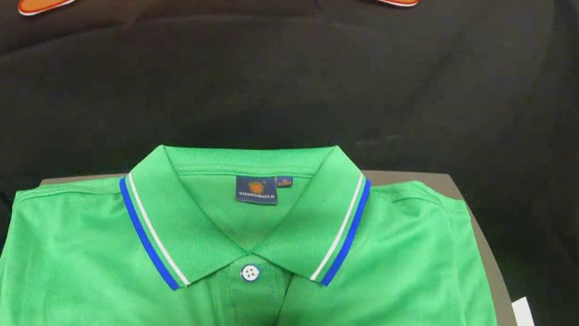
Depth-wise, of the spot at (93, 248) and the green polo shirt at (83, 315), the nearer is the green polo shirt at (83, 315).
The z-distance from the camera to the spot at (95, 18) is 37.4cm.
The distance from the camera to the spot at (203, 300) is 14.4cm.
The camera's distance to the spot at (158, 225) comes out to 17.0cm.
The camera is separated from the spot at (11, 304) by 10.2cm.
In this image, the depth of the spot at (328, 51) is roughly 54.4cm.
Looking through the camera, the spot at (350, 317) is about 14.5cm away.
